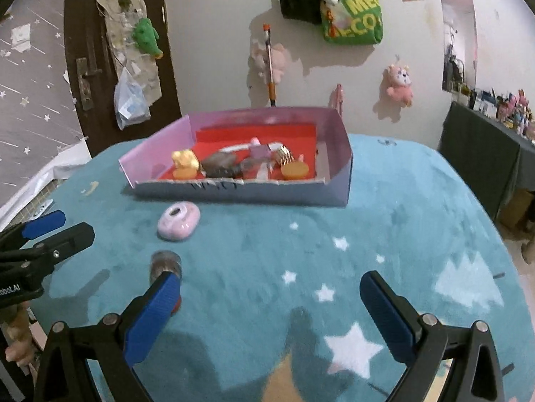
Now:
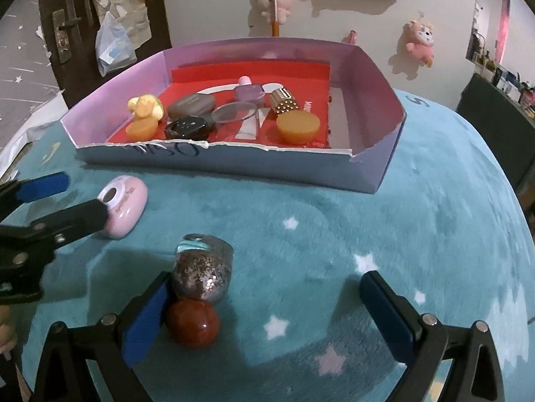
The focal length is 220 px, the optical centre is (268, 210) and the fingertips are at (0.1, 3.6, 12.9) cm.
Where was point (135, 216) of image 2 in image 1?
[194, 226]
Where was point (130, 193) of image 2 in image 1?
[191, 211]
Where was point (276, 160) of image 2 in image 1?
[282, 190]
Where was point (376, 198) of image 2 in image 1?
[346, 209]
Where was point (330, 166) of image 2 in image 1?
[314, 191]
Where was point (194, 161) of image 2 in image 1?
[230, 194]
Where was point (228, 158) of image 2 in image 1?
[252, 191]
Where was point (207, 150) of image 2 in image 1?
[242, 185]
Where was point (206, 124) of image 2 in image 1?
[234, 172]
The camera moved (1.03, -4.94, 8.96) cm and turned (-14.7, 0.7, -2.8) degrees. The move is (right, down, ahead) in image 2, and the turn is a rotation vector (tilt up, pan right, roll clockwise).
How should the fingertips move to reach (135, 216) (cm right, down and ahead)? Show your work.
Same point in image 1: (194, 226)
Lens distortion: too large to triangulate
Depth by eye ≈ 13.4 cm
Right of the camera ≈ -9.4 cm
Down from the camera ≈ 0.5 cm
Offset = (right, down, depth) - fingertips = (-9.4, 0.5, 13.4) - (0.1, 3.6, 12.9) = (-9.5, -3.1, 0.5) cm
Between the fingers? no
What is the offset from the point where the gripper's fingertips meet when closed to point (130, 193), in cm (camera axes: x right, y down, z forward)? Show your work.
Same point in image 1: (191, 211)
Lens distortion: too large to triangulate
Depth by eye ≈ 13.2 cm
Right of the camera ≈ -9.7 cm
Down from the camera ≈ -1.2 cm
Offset = (right, down, depth) - fingertips = (-9.7, -1.2, 13.2) - (0.1, 3.6, 12.9) = (-9.8, -4.8, 0.3) cm
Between the fingers? no
